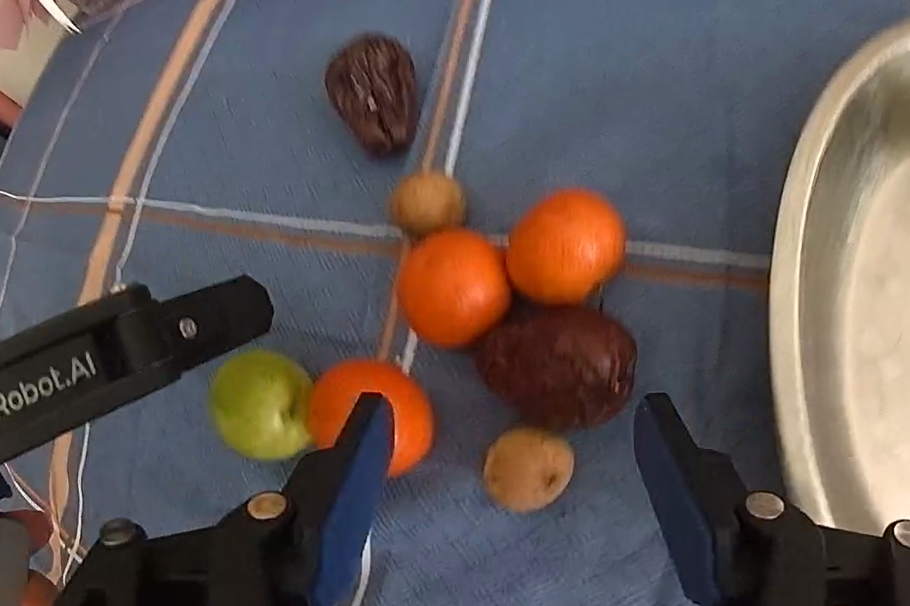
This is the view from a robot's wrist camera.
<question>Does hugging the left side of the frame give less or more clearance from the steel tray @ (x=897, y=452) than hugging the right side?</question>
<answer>more</answer>
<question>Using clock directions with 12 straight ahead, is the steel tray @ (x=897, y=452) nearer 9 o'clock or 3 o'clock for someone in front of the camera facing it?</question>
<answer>9 o'clock</answer>
